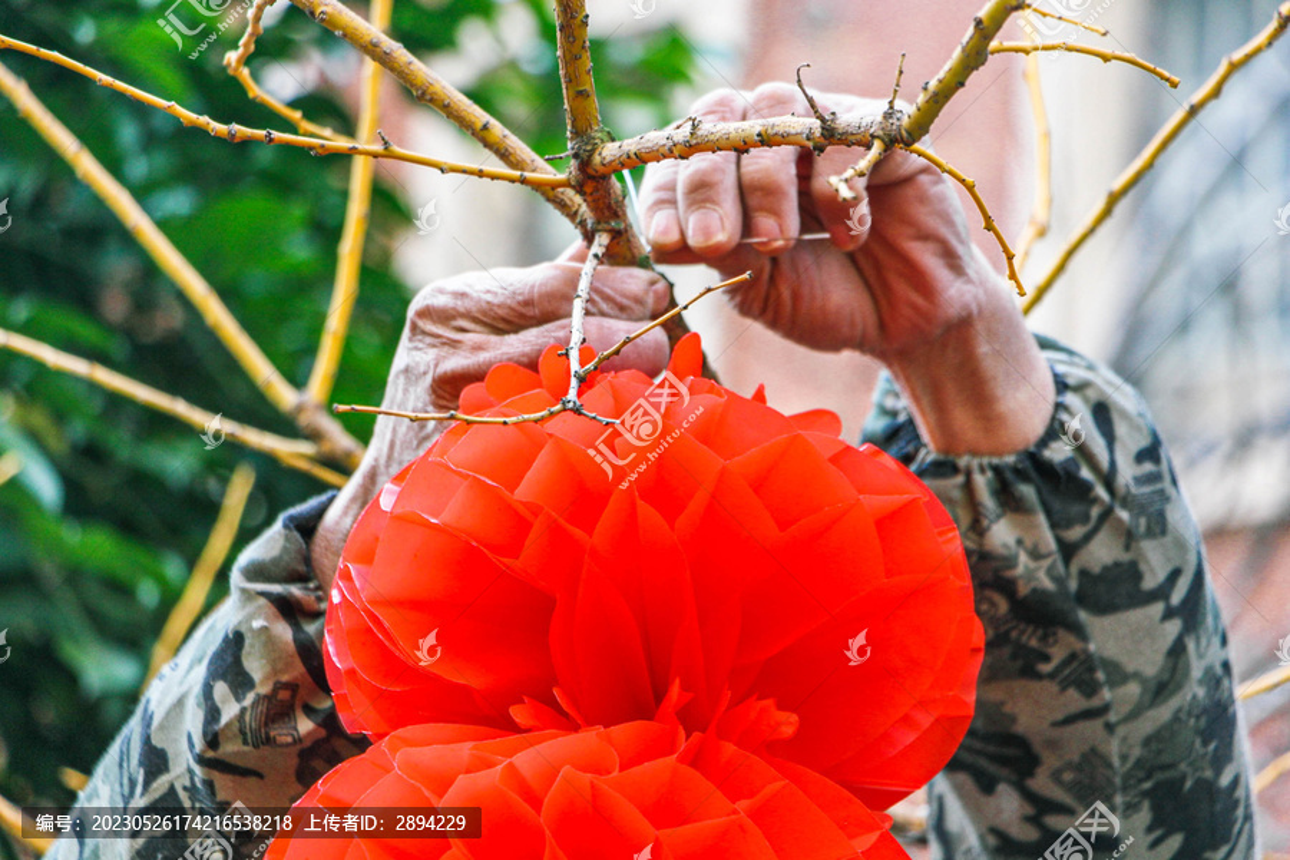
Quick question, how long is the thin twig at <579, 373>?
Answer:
16.8 centimeters
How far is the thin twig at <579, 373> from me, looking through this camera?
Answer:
60.5 centimeters
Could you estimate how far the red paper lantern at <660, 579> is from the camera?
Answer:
60.3 centimeters
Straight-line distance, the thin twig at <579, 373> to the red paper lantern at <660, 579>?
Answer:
8.6 centimeters
